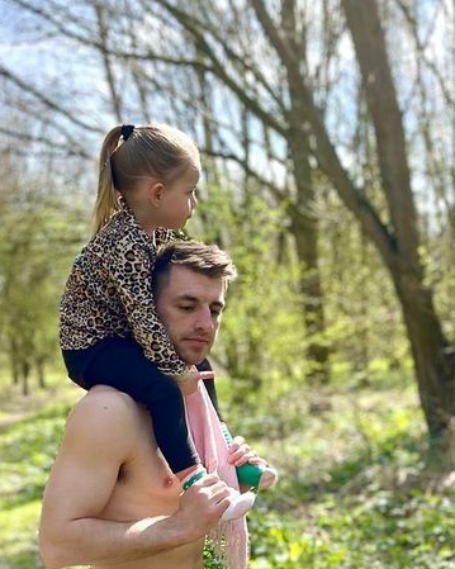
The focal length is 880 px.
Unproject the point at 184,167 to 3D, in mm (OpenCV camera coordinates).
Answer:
(-113, -294, 2333)

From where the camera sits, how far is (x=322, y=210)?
39.2ft

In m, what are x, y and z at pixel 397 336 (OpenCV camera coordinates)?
(2.87, 0.91, 15.03)

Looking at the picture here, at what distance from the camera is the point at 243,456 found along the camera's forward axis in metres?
2.44

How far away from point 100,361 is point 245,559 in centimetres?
83

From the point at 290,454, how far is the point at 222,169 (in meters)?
6.03

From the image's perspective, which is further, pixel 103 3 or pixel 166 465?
pixel 103 3

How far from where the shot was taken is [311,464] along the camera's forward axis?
984 centimetres

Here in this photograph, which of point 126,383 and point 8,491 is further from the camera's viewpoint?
point 8,491

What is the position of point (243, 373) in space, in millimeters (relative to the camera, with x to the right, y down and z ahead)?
(250, 1368, 13407)

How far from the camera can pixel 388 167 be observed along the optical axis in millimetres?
9519

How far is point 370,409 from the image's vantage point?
12542 mm

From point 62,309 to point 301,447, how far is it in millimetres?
8960

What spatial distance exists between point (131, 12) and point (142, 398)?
1421 cm

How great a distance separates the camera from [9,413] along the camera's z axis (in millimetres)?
27588

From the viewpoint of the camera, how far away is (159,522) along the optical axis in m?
2.08

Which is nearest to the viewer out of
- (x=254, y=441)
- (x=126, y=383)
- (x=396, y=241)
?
(x=126, y=383)

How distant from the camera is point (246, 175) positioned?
13722 mm

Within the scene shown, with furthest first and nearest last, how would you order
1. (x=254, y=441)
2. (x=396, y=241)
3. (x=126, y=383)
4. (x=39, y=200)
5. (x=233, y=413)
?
(x=39, y=200) > (x=233, y=413) > (x=254, y=441) > (x=396, y=241) > (x=126, y=383)

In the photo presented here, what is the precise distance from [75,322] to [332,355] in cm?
1398

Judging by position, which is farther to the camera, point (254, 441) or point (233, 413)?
point (233, 413)

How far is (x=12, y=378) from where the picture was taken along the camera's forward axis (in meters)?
41.4

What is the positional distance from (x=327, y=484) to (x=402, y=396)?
6.04 metres
